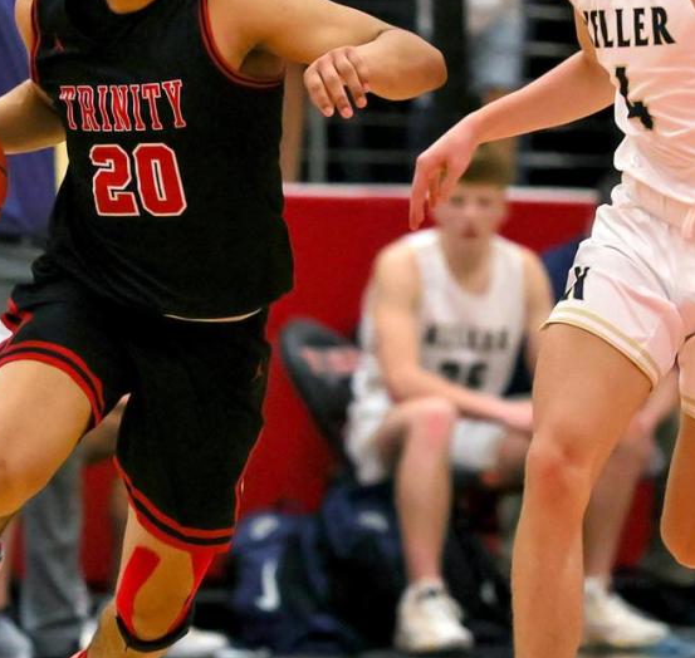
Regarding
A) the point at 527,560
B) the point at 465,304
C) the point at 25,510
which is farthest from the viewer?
the point at 465,304

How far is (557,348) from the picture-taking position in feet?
32.3

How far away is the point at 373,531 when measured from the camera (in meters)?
17.3

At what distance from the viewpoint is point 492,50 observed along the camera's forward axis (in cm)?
1994

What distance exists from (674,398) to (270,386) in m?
1.54

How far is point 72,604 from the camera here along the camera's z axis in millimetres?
15544

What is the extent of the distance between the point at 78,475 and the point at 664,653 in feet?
8.25

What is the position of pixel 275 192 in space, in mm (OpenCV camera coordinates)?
(-153, -291, 10462)

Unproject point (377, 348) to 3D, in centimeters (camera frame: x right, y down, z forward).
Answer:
(11, 7, 1780)

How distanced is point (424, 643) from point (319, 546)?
2.61 feet

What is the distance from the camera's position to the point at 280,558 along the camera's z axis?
17340mm

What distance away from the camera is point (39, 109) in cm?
1077

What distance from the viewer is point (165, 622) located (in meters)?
10.3

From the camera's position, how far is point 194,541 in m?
10.2

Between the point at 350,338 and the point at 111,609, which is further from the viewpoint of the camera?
the point at 350,338

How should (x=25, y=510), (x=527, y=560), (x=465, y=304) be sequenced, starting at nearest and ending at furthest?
(x=527, y=560) → (x=25, y=510) → (x=465, y=304)

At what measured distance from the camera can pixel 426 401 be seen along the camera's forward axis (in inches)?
687

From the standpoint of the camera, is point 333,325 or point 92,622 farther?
point 333,325

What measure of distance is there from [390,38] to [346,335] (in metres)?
9.78

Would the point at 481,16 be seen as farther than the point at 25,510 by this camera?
Yes

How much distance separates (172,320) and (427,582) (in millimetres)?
6801

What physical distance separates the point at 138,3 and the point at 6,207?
16.3 ft

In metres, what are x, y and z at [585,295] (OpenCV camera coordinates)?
(0.48, -0.07, 9.93)
